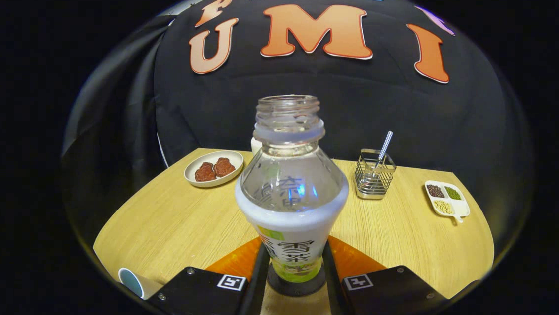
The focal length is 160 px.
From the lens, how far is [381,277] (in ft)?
0.164

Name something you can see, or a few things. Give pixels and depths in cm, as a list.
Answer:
- dark round coaster [295,286]: 14.1 cm
- orange mat [238,259]: 9.4 cm
- straw [384,147]: 33.3 cm
- light wooden counter [173,224]: 27.6 cm
- white label [292,219]: 6.6 cm

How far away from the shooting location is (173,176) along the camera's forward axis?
48.6 cm

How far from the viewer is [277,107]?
6.7 cm

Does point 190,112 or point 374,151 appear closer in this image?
point 374,151

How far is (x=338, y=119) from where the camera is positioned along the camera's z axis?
0.474 m

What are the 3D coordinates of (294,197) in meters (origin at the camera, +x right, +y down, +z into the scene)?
(0.007, 0.020, 0.069)

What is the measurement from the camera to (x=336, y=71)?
40.5cm

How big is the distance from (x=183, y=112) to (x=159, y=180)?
1.497 ft

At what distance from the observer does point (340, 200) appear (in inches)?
2.86

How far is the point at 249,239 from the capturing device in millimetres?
242

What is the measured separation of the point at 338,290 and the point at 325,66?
54.4 cm

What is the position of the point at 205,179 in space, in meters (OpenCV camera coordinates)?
(-0.204, 0.066, 0.413)

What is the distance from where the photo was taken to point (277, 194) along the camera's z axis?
70 millimetres

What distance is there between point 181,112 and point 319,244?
93.2 centimetres

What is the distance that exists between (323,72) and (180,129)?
795 mm

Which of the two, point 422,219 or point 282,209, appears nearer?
point 282,209
